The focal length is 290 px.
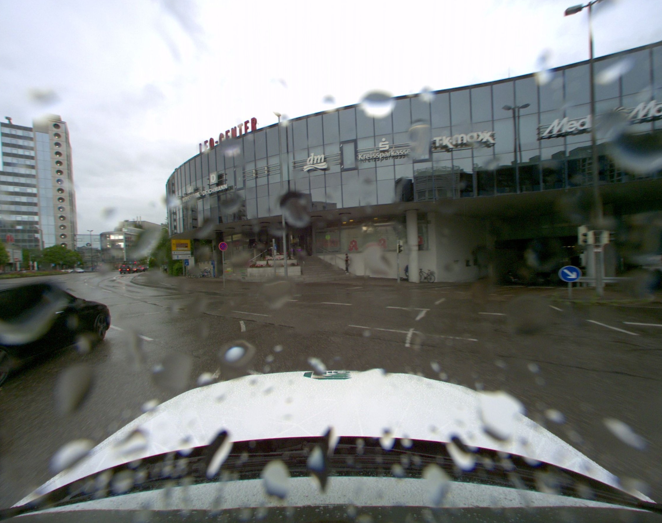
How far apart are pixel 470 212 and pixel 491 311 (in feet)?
60.2

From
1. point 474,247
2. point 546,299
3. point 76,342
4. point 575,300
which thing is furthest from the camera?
point 474,247

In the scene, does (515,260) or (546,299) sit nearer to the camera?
(546,299)

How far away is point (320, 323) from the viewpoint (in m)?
7.63

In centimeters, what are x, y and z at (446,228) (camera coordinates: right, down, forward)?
(990, -277, 2488)

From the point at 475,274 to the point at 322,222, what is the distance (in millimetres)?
15842

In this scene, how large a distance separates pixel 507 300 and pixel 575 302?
203 cm

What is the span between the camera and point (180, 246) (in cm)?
3974

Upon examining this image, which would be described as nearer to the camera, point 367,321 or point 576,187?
point 367,321

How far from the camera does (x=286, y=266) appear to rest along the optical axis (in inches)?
825

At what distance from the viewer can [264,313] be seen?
9.53 meters

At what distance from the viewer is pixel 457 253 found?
26.1 m

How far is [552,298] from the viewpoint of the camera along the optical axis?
10.8 metres

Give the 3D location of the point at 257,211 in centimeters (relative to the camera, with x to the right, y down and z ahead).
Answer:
(-589, -394, 2264)

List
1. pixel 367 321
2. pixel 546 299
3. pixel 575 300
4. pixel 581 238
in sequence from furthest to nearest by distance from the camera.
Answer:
pixel 581 238 > pixel 546 299 > pixel 575 300 > pixel 367 321

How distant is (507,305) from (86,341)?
1188cm

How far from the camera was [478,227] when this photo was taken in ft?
95.9

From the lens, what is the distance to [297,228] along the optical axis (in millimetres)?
28534

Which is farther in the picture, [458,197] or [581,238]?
[458,197]

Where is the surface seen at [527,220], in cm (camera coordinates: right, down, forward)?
(1939, -398, 2894)

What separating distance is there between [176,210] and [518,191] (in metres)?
31.8

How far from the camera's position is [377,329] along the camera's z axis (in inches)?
267

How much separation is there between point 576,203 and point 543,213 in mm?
5566
